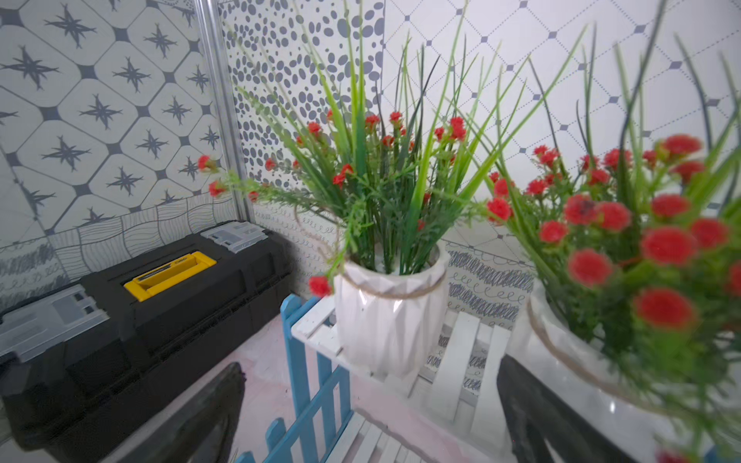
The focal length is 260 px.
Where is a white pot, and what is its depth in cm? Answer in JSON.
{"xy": [389, 325], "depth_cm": 18.2}
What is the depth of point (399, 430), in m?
0.419
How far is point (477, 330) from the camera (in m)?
0.232
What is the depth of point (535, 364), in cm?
13.8
